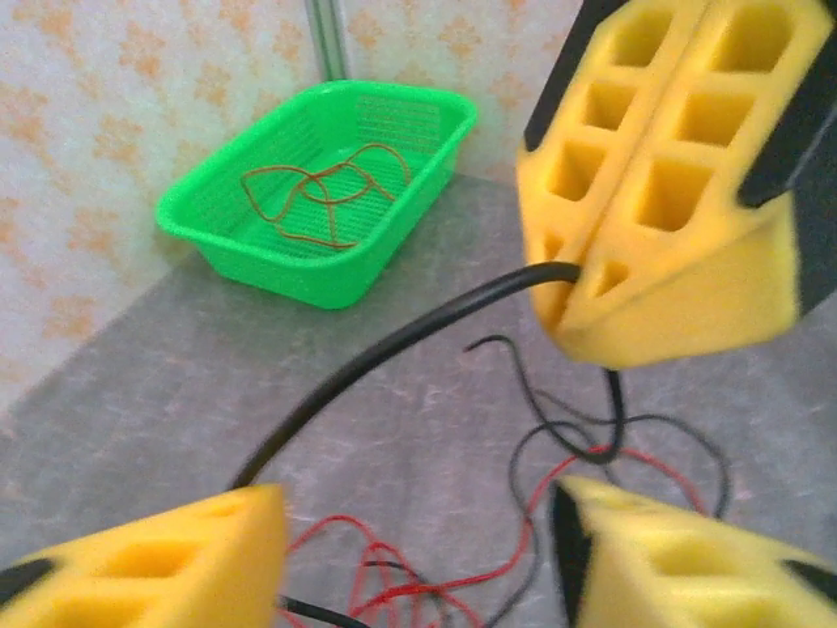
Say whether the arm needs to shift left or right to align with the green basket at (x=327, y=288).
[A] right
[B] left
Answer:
B
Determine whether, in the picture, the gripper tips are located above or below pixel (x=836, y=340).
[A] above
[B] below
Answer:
B
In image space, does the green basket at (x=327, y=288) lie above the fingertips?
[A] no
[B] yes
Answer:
B
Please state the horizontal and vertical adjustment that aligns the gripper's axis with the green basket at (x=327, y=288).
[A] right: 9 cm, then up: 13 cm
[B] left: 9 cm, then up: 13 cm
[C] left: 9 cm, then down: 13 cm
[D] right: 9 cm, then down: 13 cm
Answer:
C
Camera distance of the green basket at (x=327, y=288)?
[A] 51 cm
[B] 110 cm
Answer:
A
